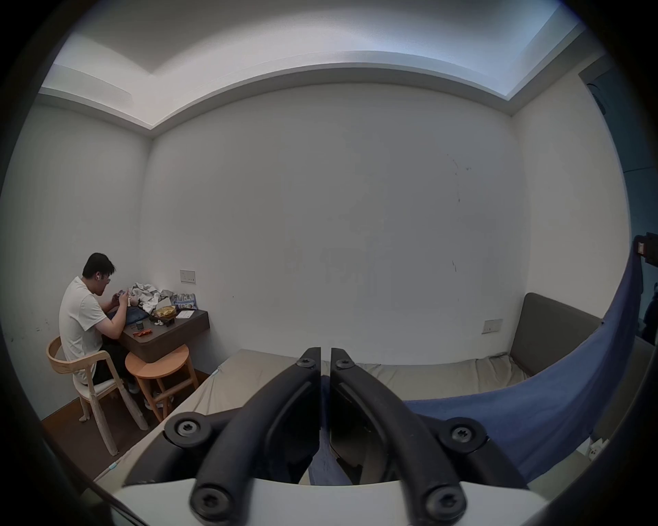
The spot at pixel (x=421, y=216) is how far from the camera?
982 millimeters

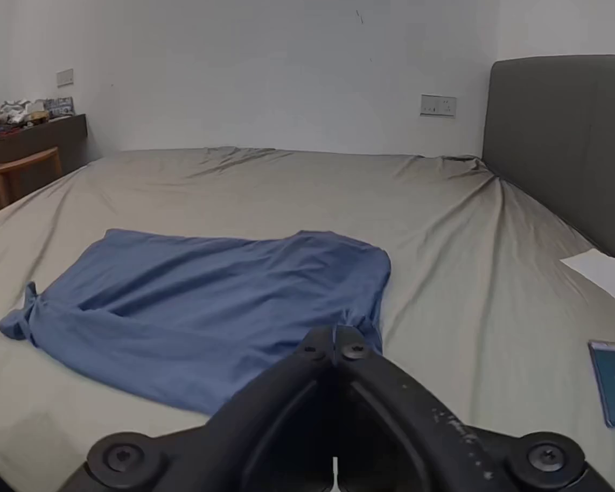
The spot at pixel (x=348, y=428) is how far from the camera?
85 millimeters

